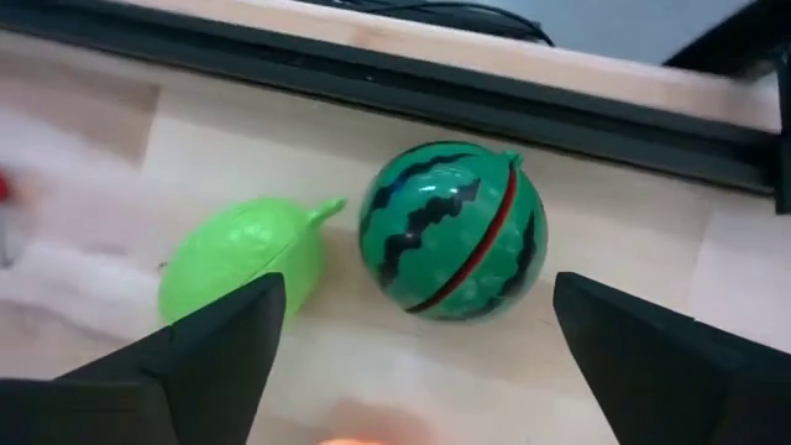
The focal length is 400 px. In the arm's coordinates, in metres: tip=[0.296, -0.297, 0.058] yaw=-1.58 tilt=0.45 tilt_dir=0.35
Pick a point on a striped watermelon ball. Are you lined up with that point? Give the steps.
Striped watermelon ball: pixel (454, 231)
Spot straight below the gripper: (436, 283)
Gap right in the image ~ 0.005 m
Gap up in the image ~ 0.016 m
Image right, in the arm's axes = (cos(yaw), sin(yaw)) = (cos(-1.58), sin(-1.58)) = (-0.009, -1.000)
Image up, in the arm's axes = (-sin(yaw), cos(yaw)) = (1.000, -0.009)
Move = gap right * image right + gap up * image up = 0.005 * (-0.009, -1.000) + 0.016 * (1.000, -0.009) = (0.016, -0.005) m
Target = tip + move = (0.296, -0.297) + (0.016, -0.005) = (0.312, -0.302) m
Length of the move = sqrt(0.016**2 + (-0.005)**2) = 0.017 m
Lined up (within 0.02 m)? 0.017 < 0.02, so yes
